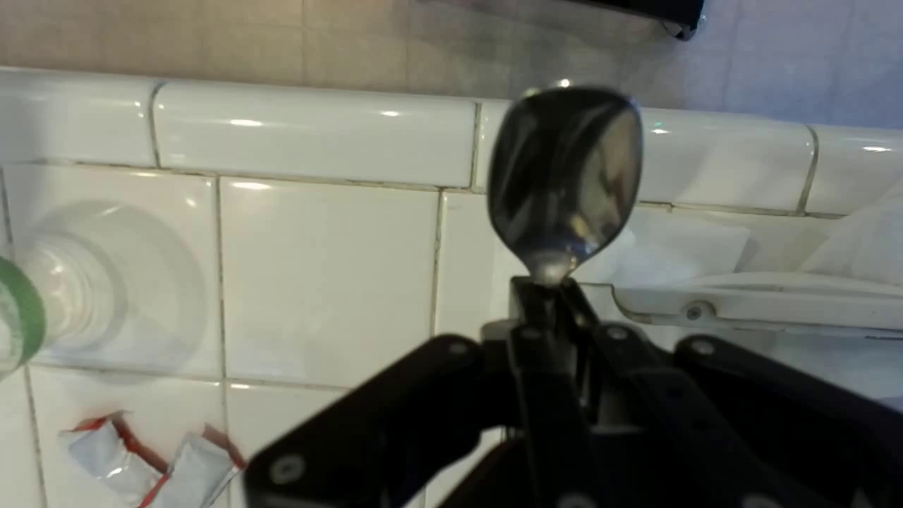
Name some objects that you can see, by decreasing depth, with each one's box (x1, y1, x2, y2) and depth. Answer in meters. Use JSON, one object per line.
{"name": "torn white red packet", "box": [59, 417, 243, 508], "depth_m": 0.283}
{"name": "clear plastic bottle", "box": [0, 234, 114, 379], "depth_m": 0.273}

